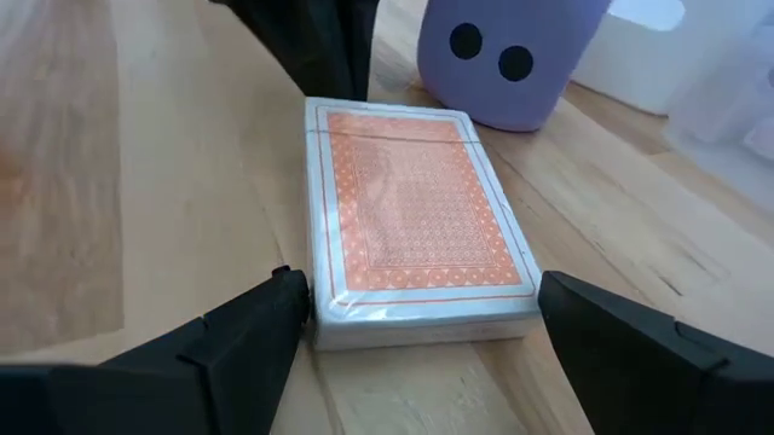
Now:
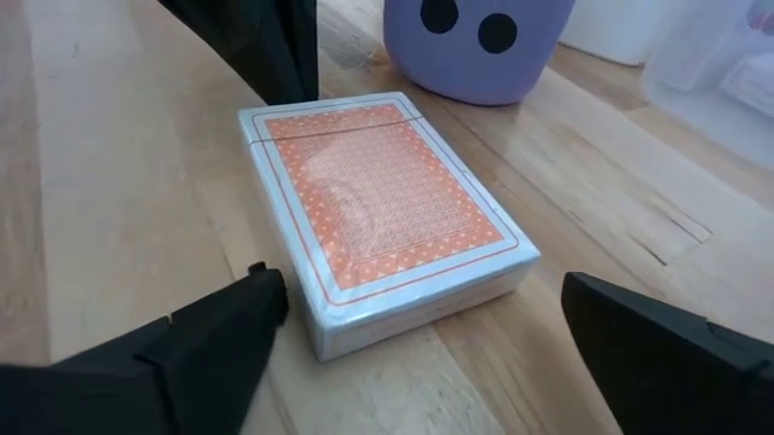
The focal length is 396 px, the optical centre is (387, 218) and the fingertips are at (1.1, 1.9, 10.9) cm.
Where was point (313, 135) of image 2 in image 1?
[366, 136]
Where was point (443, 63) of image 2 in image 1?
[468, 87]
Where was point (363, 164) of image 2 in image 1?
[406, 175]
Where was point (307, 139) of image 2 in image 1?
[360, 138]
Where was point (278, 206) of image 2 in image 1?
[315, 196]
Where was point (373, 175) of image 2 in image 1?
[412, 188]
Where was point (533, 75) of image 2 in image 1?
[548, 105]
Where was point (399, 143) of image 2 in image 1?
[448, 163]
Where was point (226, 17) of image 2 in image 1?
[293, 27]
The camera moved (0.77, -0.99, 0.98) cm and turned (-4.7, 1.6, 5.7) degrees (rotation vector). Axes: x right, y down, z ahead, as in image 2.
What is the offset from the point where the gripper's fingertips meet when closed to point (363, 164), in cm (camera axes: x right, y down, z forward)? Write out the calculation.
Same point in image 1: (406, 175)
Lens distortion: small
With the camera's turn undone = (406, 175) rotated by (4.7, -1.6, -5.7) degrees = (389, 141)
Disparity in x = 389 - 363 = 26 px
Pixels from centre = 389 - 387 = 2 px
Depth = (focal length · move right - pixels from centre · move ahead) / disparity = (396 · 0.77 - 2 · 0.98) / 26 = (304.92 - 1.96) / 26 = 302.96 / 26 = 11.7 cm
Right of the camera = (x - centre x) · depth / focal length = (363 - 387) · 11.7 / 396 = -0.7 cm
Down from the camera = (y - centre y) · depth / focal length = (164 - 218) · 11.7 / 396 = -1.6 cm
From the fingertips = (right, down, depth) - fingertips = (-0.7, -1.6, 11.7) - (1.1, 1.9, 10.9) = (-1.8, -3.5, 0.8) cm
If I closed now, would that point be between the fingertips? no
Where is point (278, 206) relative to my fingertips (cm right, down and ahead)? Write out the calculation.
Same point in image 1: (315, 196)
Lens distortion: small
With the camera's turn undone = (315, 196) rotated by (4.7, -1.6, -5.7) degrees = (299, 171)
Disparity in y = 171 - 206 = -35 px
Pixels from centre = 171 - 218 = -47 px
Depth = (focal length · move down - pixels from centre · move ahead) / disparity = (396 · (-0.99) - (-47) · 0.98) / (-35) = (-392.04 - (-46.06)) / (-35) = -345.98 / (-35) = 9.9 cm
Right of the camera = (x - centre x) · depth / focal length = (278 - 387) · 9.9 / 396 = -2.7 cm
Down from the camera = (y - centre y) · depth / focal length = (206 - 218) · 9.9 / 396 = -0.3 cm
From the fingertips = (right, down, depth) - fingertips = (-2.7, -0.3, 9.9) - (1.1, 1.9, 10.9) = (-3.8, -2.2, -1.0) cm
If I closed now, would that point be between the fingertips? no
